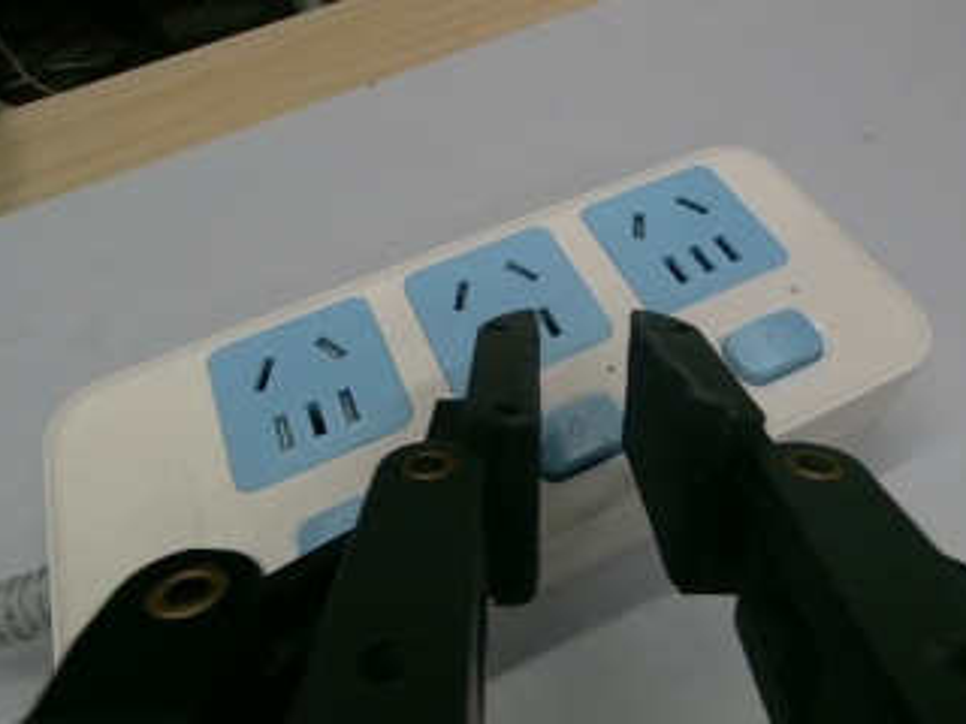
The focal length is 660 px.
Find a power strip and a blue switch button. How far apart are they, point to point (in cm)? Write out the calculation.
Power strip: at (218, 447), depth ≈ 12.0 cm
Blue switch button: at (774, 345), depth ≈ 12.3 cm
Difference across the image ≈ 10.5 cm
Depth difference = 12.3 - 12.0 = 0.3 cm
Straight-line distance = √(difference across the image² + depth difference²) = √(10.5² + 0.3²) = 10.5 cm
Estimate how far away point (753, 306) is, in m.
0.130
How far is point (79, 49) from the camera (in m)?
1.549
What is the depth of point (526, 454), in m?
0.077
